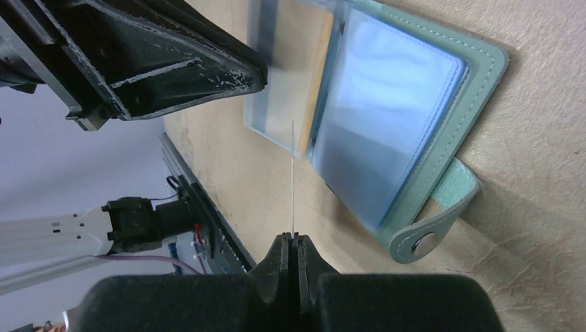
Which is the closer of the two, the spot at (x=408, y=59) or the spot at (x=161, y=15)? Tell me briefly.
Closer: the spot at (x=408, y=59)

depth of the spot at (x=385, y=21)
Report lengths in mm. Tell me briefly.
I'd say 128 millimeters.

What depth would a depth sensor at the camera report for the spot at (x=496, y=96) (mm)? Tell me briefly.
The spot at (x=496, y=96) sits about 103 millimeters away.

Say the depth of the spot at (x=563, y=114). Report lengths in mm. Tell me briefly.
The camera is 89 millimeters from the spot at (x=563, y=114).

Based on this photo, what's the distance between the spot at (x=477, y=229) and the spot at (x=563, y=114) (mm)? Tell me briefly.
Approximately 51 millimeters.

How far away from the viewer does the spot at (x=477, y=229) sit (mm)? Tell me briefly.
It's about 119 millimeters away.

What depth would a depth sensor at the camera report for the spot at (x=92, y=155) (mm)? Tell me briefly.
It's 691 millimeters away.

